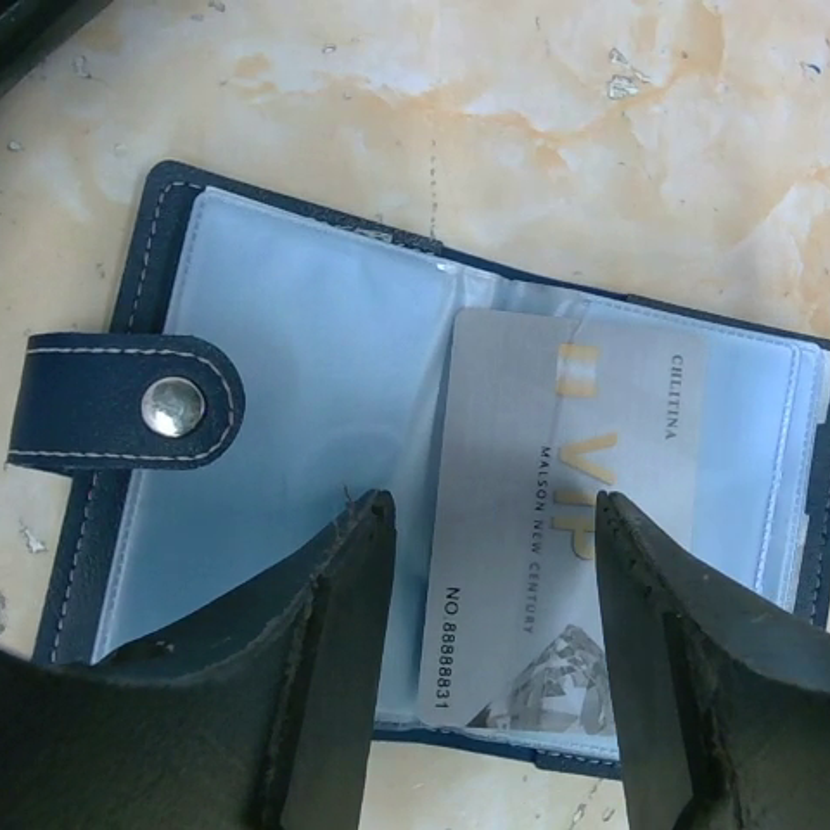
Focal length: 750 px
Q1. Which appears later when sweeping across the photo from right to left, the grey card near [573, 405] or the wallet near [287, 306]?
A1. The wallet

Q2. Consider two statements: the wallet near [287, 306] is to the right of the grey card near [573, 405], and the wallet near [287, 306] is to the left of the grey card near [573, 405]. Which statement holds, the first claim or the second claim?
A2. The second claim

